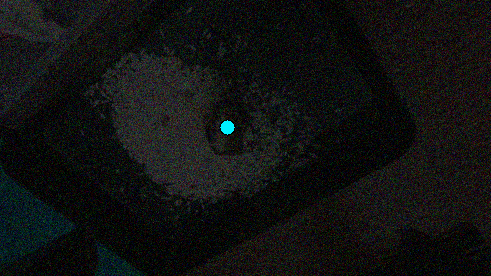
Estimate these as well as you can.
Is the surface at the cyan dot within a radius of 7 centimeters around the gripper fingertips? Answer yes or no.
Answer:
No
